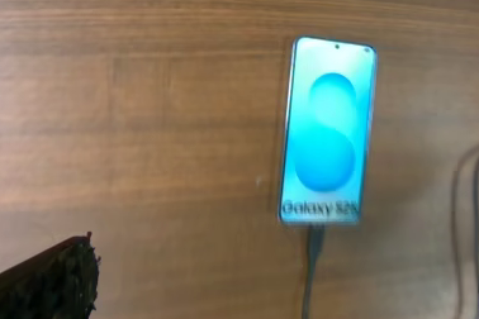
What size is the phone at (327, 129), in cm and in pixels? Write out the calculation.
Actual size ≈ 14.5 cm
Edges: (318, 222), (336, 41)
Apparent size = √((336 − 318)² + (222 − 41)²) = 182 px
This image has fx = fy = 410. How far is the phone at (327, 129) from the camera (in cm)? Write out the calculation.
Distance = focal length × actual size / apparent size = 410 × 14.5 / 182 = 32.7 cm
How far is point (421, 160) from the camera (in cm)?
36.5
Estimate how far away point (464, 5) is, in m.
0.370
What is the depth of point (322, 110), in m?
0.324
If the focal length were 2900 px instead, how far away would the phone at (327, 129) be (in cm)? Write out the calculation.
Distance = focal length × actual size / apparent size = 2900 × 14.5 / 182 = 231.0 cm
